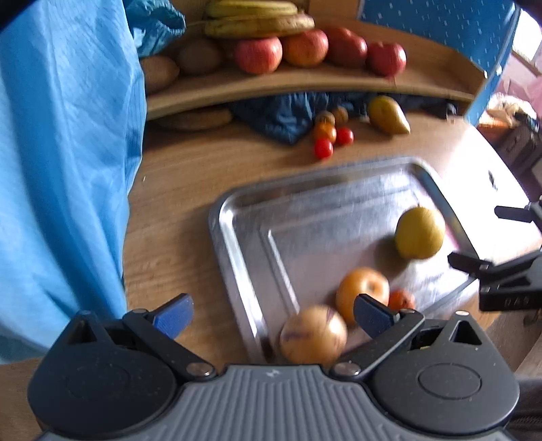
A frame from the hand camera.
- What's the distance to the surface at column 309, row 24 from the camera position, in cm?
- Around 23.0 centimetres.
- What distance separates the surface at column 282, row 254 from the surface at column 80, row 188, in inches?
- Around 7.2 inches.
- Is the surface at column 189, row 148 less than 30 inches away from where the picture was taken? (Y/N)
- Y.
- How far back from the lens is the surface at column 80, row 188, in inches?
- Around 5.2 inches.
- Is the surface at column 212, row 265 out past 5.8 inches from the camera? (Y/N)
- Y.
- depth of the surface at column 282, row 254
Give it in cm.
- Around 23.9 centimetres.
